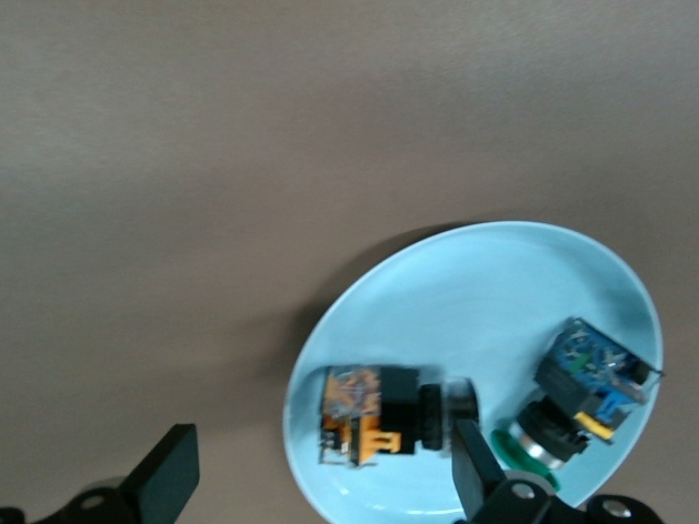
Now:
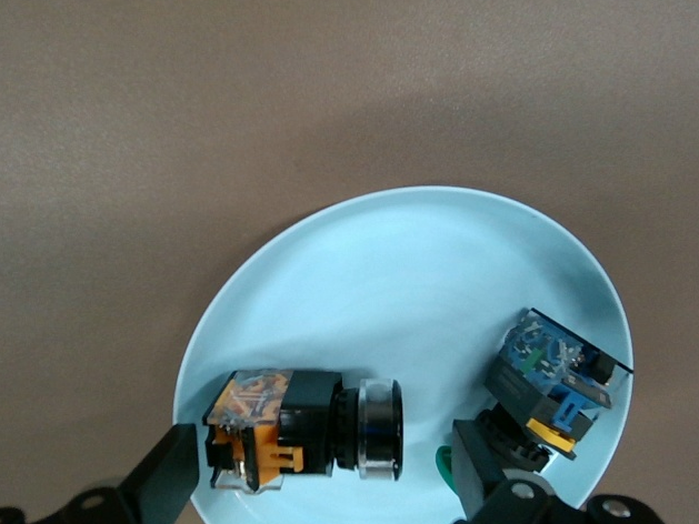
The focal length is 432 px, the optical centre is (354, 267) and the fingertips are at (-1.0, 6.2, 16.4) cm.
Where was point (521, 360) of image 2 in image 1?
[569, 362]
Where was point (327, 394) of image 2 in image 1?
[415, 390]
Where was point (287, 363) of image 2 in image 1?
[371, 360]
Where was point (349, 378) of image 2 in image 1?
[423, 373]
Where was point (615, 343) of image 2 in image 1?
[647, 348]
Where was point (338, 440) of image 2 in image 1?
[426, 427]
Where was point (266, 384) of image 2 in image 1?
[358, 379]
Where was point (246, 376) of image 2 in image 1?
[339, 372]
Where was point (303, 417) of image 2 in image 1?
[400, 409]
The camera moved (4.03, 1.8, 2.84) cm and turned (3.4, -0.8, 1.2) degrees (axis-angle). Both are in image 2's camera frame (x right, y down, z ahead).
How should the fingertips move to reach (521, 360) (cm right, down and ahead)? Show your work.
Same point in image 1: (569, 362)
Lens distortion: small
Without the rotation = (569, 362) rotated by (-3.4, 0.8, -1.2) degrees = (582, 385)
Disparity in x = 582 − 521 = 61 px
Pixels from centre = 582 − 354 = 228 px
Depth = (focal length × move right − pixels from centre × move ahead) / disparity = (432 × 4.03 − 228 × 2.84) / 61 = (1740.96 − 647.52) / 61 = 1093.44 / 61 = 17.9 cm
Right of the camera = (x − centre x) × depth / focal length = (521 − 354) × 17.9 / 432 = 6.9 cm
Down from the camera = (y − centre y) × depth / focal length = (360 − 267) × 17.9 / 432 = 3.9 cm
From the fingertips = (right, down, depth) − fingertips = (6.9, 3.9, 17.9) − (-1.0, 6.2, 16.4) = (7.9, -2.3, 1.5) cm
Between the fingers? no
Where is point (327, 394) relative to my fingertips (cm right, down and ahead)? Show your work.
Same point in image 1: (415, 390)
Lens distortion: small
Without the rotation = (415, 390) rotated by (-3.4, 0.8, -1.2) degrees = (425, 417)
Disparity in x = 425 − 327 = 98 px
Pixels from centre = 425 − 354 = 71 px
Depth = (focal length × move right − pixels from centre × move ahead) / disparity = (432 × 4.03 − 71 × 2.84) / 98 = (1740.96 − 201.64) / 98 = 1539.32 / 98 = 15.7 cm
Right of the camera = (x − centre x) × depth / focal length = (327 − 354) × 15.7 / 432 = -1.0 cm
Down from the camera = (y − centre y) × depth / focal length = (394 − 267) × 15.7 / 432 = 4.6 cm
From the fingertips = (right, down, depth) − fingertips = (-1.0, 4.6, 15.7) − (-1.0, 6.2, 16.4) = (0.0, -1.6, -0.7) cm
Between the fingers? maybe
